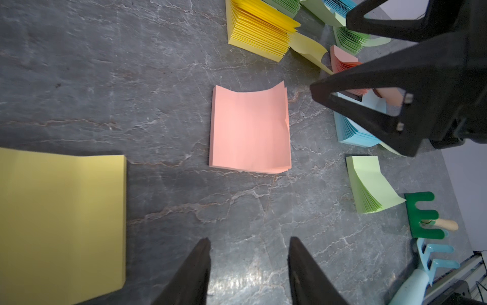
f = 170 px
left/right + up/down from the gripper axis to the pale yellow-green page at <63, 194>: Left by 10.6 centimetres, then up by 2.2 centimetres
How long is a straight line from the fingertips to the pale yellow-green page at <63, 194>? Approx. 10.9 centimetres
